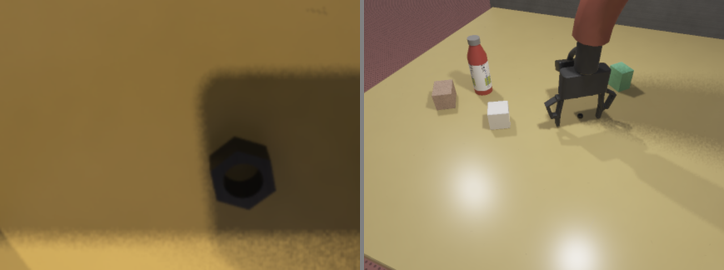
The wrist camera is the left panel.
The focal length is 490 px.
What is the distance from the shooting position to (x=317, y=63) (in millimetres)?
100

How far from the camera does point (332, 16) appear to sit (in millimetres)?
96

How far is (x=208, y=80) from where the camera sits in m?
0.102

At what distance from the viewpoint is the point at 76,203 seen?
11.7 cm

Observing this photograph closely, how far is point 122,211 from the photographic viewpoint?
0.387 feet

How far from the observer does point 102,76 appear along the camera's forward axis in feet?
0.335

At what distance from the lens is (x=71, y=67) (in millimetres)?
101

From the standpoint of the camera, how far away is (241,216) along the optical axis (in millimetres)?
118
